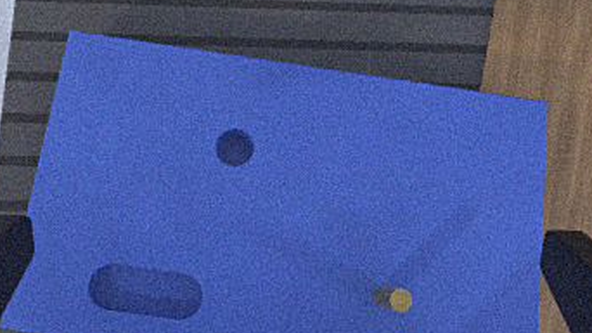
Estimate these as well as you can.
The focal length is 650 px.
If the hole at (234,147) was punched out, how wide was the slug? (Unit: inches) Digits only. 0.4
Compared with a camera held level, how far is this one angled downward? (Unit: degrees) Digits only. 80
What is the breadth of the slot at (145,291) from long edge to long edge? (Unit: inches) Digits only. 0.5
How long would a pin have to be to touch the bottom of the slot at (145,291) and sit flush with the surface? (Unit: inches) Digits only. 0.2
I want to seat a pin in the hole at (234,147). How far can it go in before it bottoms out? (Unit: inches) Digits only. 0.3
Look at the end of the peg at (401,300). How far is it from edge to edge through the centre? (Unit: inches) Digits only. 0.2
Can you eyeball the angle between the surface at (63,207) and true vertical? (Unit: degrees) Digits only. 90
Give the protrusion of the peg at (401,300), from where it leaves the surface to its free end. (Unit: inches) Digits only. 0.9
